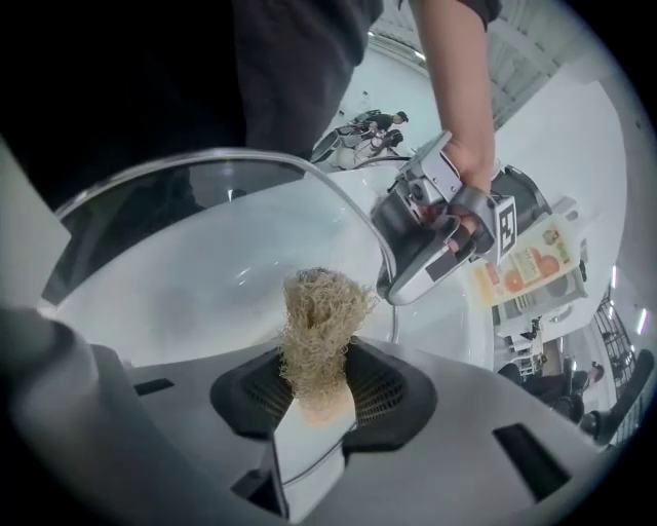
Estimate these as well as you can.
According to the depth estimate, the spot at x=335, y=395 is 93 millimetres from the camera.
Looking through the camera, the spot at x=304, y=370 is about 86 millimetres away.
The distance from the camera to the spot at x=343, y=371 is 95 millimetres.
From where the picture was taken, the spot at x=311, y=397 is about 91 millimetres away.
